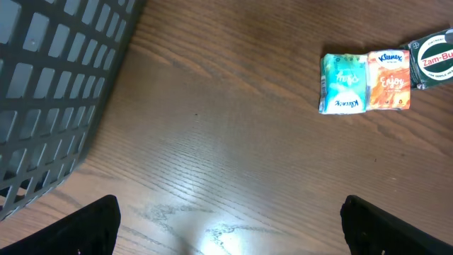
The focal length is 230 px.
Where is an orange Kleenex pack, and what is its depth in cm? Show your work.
Pixel: (389, 62)
Edge pixels: (388, 50), (388, 109)
Span in the image = 109 − 50 = 59 px
Real span ≈ 7.3 cm
Distance = focal length × real span ÷ span in the image = 230 × 7.3 ÷ 59 = 28.5 cm
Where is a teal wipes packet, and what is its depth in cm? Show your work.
Pixel: (343, 67)
Edge pixels: (343, 54), (343, 113)
Span in the image = 113 − 54 = 59 px
Real span ≈ 7.3 cm
Distance = focal length × real span ÷ span in the image = 230 × 7.3 ÷ 59 = 28.5 cm
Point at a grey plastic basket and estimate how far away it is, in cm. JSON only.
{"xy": [65, 36], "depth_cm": 18.3}
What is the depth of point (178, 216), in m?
0.340
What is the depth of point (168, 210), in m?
0.340
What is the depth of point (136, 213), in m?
0.342
